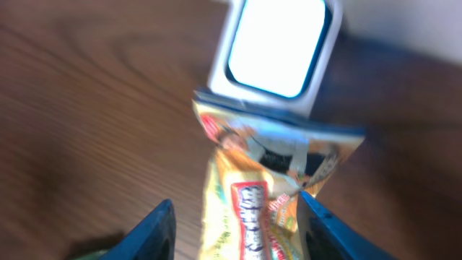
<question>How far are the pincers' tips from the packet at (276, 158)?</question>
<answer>My estimate: 7.1 cm.</answer>
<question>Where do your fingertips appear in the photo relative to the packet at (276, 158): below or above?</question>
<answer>In the photo, the fingertips are below the packet at (276, 158).</answer>
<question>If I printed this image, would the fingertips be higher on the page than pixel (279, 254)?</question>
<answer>Yes.</answer>
